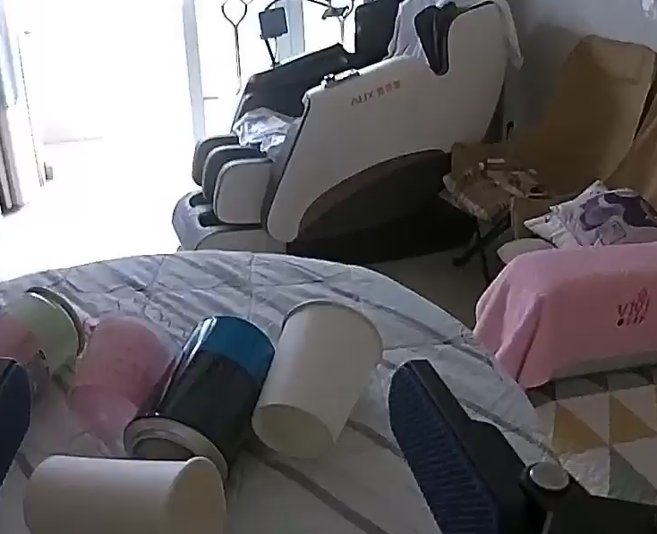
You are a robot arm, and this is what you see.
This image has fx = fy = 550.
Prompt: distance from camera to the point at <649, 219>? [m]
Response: The depth is 1.188 m.

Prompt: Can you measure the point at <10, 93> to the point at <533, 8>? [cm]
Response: ~264.5 cm

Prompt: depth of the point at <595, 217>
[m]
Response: Its depth is about 1.208 m.

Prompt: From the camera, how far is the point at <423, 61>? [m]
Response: Roughly 1.848 m from the viewpoint.

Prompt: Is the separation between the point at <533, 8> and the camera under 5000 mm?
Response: Yes

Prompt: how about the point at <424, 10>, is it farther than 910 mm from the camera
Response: Yes

